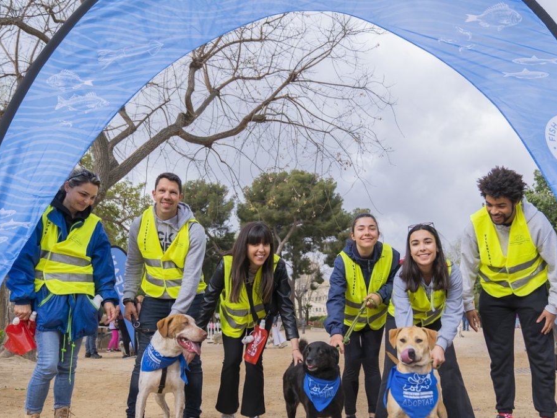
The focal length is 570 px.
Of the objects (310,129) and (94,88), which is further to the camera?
(310,129)

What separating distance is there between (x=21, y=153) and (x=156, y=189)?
1.06 meters

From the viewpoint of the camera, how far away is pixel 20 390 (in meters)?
8.01

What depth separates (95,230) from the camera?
15.0ft

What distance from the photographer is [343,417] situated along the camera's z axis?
5.78m

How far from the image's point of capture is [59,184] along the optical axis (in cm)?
421

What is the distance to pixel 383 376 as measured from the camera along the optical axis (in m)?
4.43

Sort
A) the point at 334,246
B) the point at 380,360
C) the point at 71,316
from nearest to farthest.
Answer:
the point at 71,316 → the point at 380,360 → the point at 334,246

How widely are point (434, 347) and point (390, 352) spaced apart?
356mm

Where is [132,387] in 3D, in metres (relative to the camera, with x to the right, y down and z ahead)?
(-1.22, 1.50, 4.87)

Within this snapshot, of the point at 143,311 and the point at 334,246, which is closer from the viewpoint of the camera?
the point at 143,311

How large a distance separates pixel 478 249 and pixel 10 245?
11.7ft

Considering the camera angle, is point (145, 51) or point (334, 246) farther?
point (334, 246)

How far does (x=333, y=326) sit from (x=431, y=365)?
88 cm

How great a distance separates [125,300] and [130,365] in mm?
8234

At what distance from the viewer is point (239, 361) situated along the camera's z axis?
5178mm

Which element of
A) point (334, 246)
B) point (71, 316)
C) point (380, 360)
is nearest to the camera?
point (71, 316)

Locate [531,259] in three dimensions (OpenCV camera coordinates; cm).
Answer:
(202, 41, 447)

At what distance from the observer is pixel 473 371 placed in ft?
31.6

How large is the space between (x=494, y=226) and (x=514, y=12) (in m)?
1.76

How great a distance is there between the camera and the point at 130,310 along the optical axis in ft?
15.9

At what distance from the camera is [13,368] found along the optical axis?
10.8 metres

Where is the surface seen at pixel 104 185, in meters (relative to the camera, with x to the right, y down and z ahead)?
(-3.39, -0.46, 11.40)
